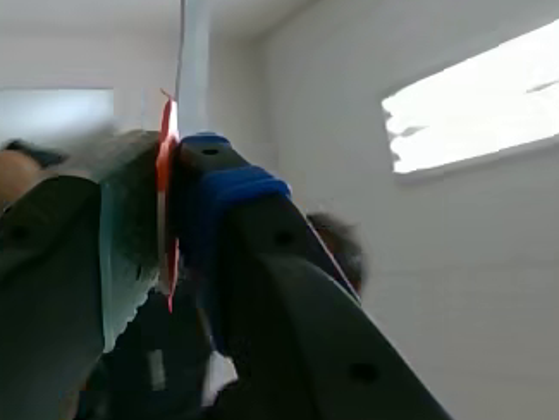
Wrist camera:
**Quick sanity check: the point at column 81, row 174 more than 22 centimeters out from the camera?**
no

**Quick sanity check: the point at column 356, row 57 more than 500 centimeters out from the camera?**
no

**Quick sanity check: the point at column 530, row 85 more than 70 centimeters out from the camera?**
yes

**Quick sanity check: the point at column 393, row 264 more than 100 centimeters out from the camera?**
yes

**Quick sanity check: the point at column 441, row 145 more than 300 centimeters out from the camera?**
no

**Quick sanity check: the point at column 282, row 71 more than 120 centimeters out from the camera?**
yes

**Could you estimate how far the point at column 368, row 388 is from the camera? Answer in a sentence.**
In camera coordinates, the point at column 368, row 388 has a depth of 7 centimeters.

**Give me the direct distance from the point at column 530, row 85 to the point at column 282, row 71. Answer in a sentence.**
The distance from the point at column 530, row 85 to the point at column 282, row 71 is 116 centimeters.

